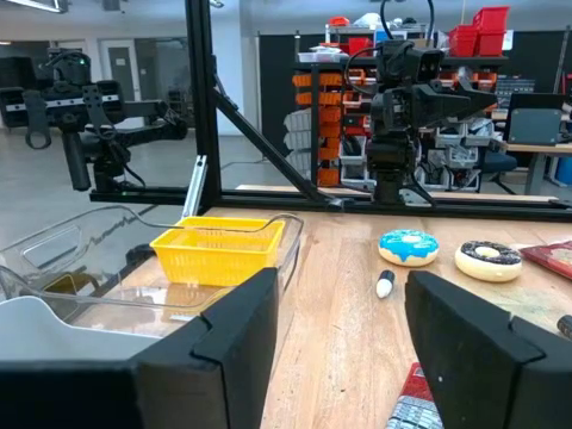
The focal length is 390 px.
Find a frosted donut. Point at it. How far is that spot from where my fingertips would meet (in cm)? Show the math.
Where the fingertips would meet: at (340, 281), depth ≈ 10.9 cm
Frosted donut: at (409, 248), depth ≈ 53.5 cm
Forward = object depth − fingertip depth = 53.5 − 10.9 = 42.6 cm
Right of the fingertips ≈ 13.7 cm
Down from the fingertips ≈ 2.7 cm
Straight-line distance = √(forward² + right² + down²) = √(42.6² + 13.7² + 2.7²) = 44.8 cm
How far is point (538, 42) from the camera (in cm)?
403.5
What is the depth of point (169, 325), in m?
0.407
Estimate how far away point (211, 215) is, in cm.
74.9
